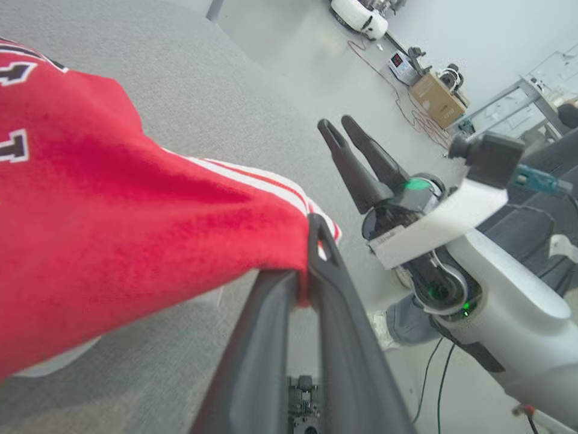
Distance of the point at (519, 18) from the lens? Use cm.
Somewhere near 254.4 centimetres.

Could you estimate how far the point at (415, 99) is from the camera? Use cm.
It's 262.0 centimetres away.

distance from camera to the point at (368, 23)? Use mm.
2523 millimetres or so.

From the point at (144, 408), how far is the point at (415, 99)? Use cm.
Somewhere around 298.6 centimetres.

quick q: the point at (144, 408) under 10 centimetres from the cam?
Nope

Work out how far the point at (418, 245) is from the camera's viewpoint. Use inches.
About 7.3 inches from the camera.

